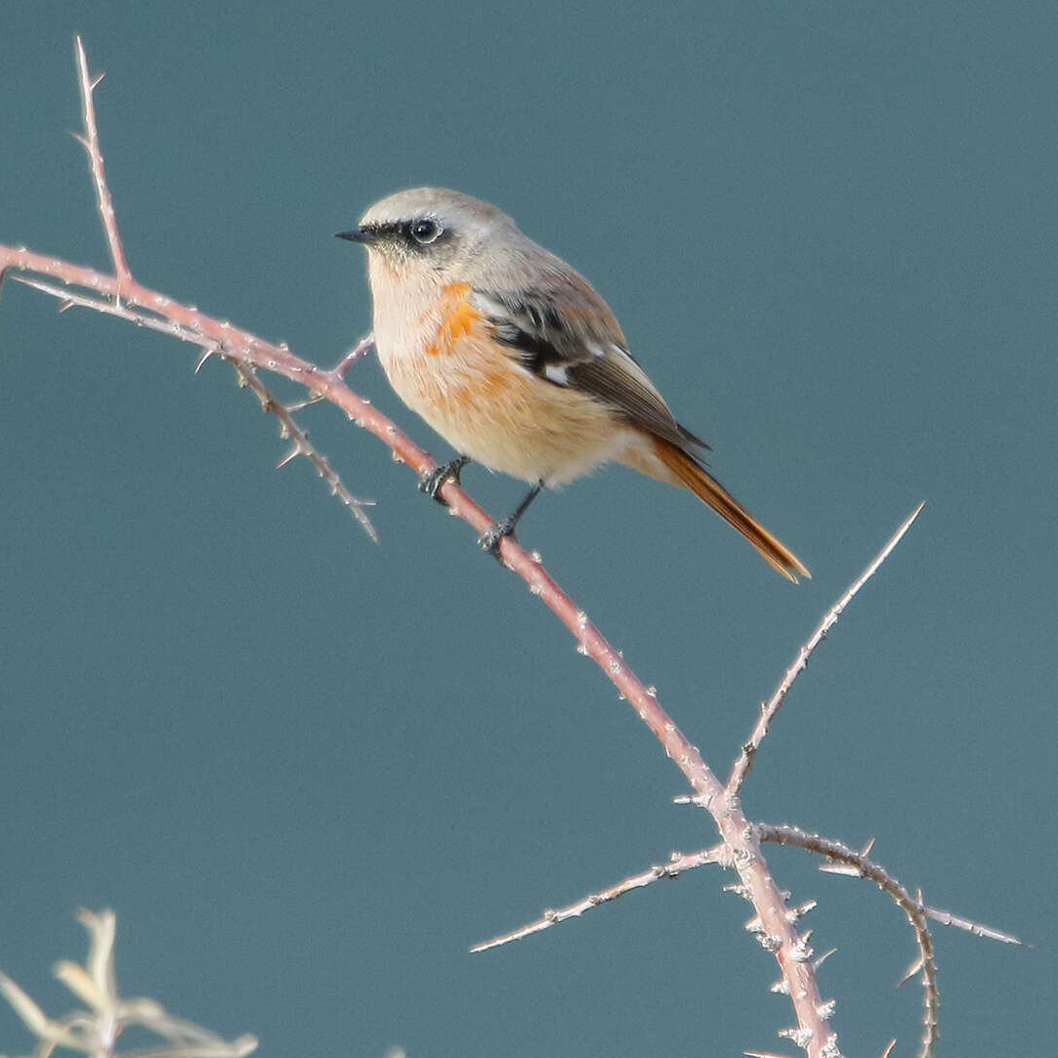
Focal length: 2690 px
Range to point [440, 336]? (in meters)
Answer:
Somewhere near 0.74 meters.
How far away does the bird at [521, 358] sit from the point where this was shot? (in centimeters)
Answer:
Its depth is about 74 centimeters.
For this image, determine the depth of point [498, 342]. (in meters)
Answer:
It's roughly 0.74 meters from the lens.
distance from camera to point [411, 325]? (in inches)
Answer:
Close to 30 inches.
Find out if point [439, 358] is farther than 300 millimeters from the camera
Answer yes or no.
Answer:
Yes
